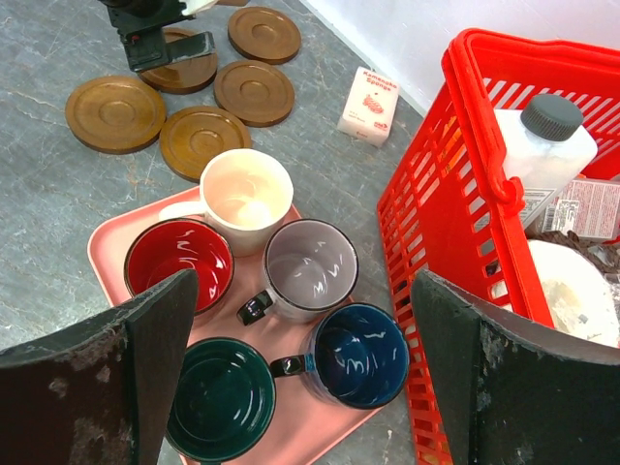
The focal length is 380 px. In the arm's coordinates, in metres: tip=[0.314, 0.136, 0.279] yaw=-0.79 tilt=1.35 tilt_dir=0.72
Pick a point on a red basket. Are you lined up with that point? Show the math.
Red basket: at (449, 173)
Where the gripper would land if it went straight down: (247, 351)
Gap right in the picture: about 0.146 m
Gap up in the picture: about 0.131 m
Picture right, in the arm's axes = (cos(yaw), sin(yaw)) = (cos(-0.79), sin(-0.79)) = (0.704, -0.710)
Picture up, in the arm's axes = (-sin(yaw), cos(yaw)) = (0.710, 0.704)
Move = gap right * picture right + gap up * picture up = 0.146 * (0.704, -0.710) + 0.131 * (0.710, 0.704) = (0.196, -0.011) m
New position = tip + move = (0.314, 0.136) + (0.196, -0.011) = (0.510, 0.125) m
Distance to move = sqrt(0.196^2 + (-0.011)^2) = 0.196 m
Lined up (within 0.02 m)? 0.196 >= 0.02, so no
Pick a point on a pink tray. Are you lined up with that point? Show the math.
Pink tray: at (306, 426)
Where the gripper would land if it went straight down: (247, 351)
Gap right in the picture: about 0.070 m
Gap up in the picture: about -0.058 m
Picture right, in the arm's axes = (cos(yaw), sin(yaw)) = (cos(-0.79), sin(-0.79)) = (0.704, -0.710)
Picture up, in the arm's axes = (-sin(yaw), cos(yaw)) = (0.710, 0.704)
Move = gap right * picture right + gap up * picture up = 0.070 * (0.704, -0.710) + (-0.058) * (0.710, 0.704) = (0.008, -0.091) m
New position = tip + move = (0.314, 0.136) + (0.008, -0.091) = (0.322, 0.045) m
Distance to move = sqrt(0.008^2 + (-0.091)^2) = 0.091 m
Lined up (within 0.02 m)? 0.091 >= 0.02, so no
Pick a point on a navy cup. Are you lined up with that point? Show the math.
Navy cup: at (352, 363)
Where the gripper would land if it went straight down: (247, 351)
Gap right in the picture: about 0.118 m
Gap up in the picture: about 0.003 m
Picture right, in the arm's axes = (cos(yaw), sin(yaw)) = (cos(-0.79), sin(-0.79)) = (0.704, -0.710)
Picture up, in the arm's axes = (-sin(yaw), cos(yaw)) = (0.710, 0.704)
Move = gap right * picture right + gap up * picture up = 0.118 * (0.704, -0.710) + 0.003 * (0.710, 0.704) = (0.085, -0.082) m
New position = tip + move = (0.314, 0.136) + (0.085, -0.082) = (0.399, 0.054) m
Distance to move = sqrt(0.085^2 + (-0.082)^2) = 0.118 m
Lined up (within 0.02 m)? 0.118 >= 0.02, so no
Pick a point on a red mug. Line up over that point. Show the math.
Red mug: at (177, 244)
Where the gripper would land if it went straight down: (247, 351)
Gap right in the picture: about -0.070 m
Gap up in the picture: about 0.099 m
Picture right, in the arm's axes = (cos(yaw), sin(yaw)) = (cos(-0.79), sin(-0.79)) = (0.704, -0.710)
Picture up, in the arm's axes = (-sin(yaw), cos(yaw)) = (0.710, 0.704)
Move = gap right * picture right + gap up * picture up = -0.070 * (0.704, -0.710) + 0.099 * (0.710, 0.704) = (0.021, 0.119) m
New position = tip + move = (0.314, 0.136) + (0.021, 0.119) = (0.335, 0.255) m
Distance to move = sqrt(0.021^2 + 0.119^2) = 0.121 m
Lined up before moving (within 0.02 m)? 0.121 >= 0.02, so no
